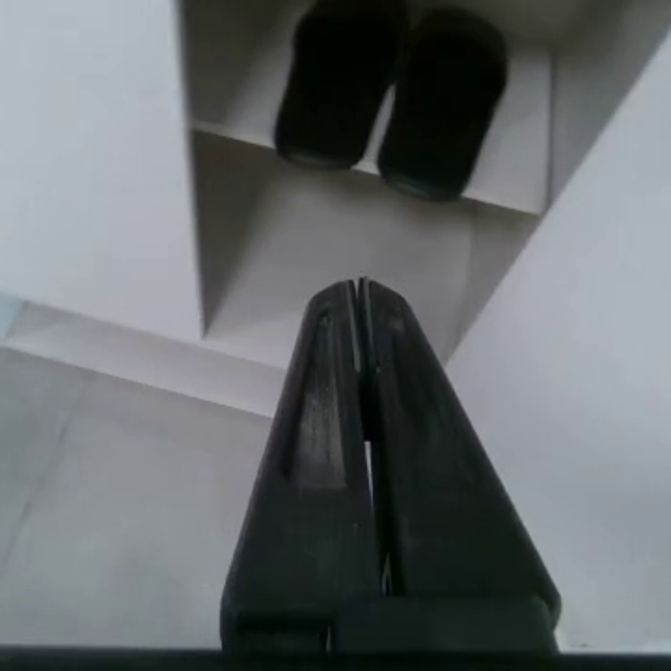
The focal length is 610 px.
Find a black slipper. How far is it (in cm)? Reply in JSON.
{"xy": [451, 84], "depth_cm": 55.1}
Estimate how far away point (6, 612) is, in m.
0.74
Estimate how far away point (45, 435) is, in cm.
83.2
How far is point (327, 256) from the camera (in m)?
0.80
